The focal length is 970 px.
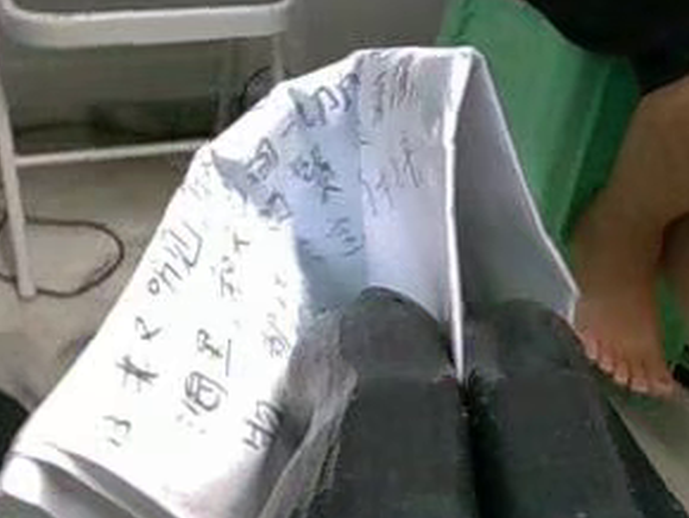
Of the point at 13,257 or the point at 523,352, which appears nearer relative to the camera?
the point at 523,352

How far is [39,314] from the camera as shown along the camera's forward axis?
1307 millimetres

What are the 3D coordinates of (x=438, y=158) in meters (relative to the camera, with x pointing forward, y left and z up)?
(0.103, -0.010, 0.011)

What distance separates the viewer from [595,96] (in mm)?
972

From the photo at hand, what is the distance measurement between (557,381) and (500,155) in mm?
38

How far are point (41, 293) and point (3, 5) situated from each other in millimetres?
386

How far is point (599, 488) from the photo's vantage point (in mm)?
63

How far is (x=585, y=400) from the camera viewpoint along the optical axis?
0.076 metres

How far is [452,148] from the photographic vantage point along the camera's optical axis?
102mm

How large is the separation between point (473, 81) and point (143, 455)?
2.09 inches

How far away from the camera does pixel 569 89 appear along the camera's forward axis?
971 mm

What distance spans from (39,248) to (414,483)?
1437 mm

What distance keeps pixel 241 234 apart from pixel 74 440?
0.117 feet

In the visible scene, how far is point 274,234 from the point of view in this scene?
0.117 metres

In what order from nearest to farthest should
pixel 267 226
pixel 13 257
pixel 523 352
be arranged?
pixel 523 352, pixel 267 226, pixel 13 257

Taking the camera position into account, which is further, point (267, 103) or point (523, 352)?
point (267, 103)

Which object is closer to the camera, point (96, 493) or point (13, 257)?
point (96, 493)

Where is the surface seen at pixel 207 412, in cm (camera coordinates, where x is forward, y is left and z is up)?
(9.8, 1.4, -1.6)

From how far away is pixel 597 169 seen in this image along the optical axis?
3.357 ft

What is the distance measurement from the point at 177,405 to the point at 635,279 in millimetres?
956

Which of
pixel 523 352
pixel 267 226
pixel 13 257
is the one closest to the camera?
pixel 523 352

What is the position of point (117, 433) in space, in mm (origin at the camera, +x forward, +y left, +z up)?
(90, 21, -16)

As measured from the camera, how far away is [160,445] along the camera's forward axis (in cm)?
9.2
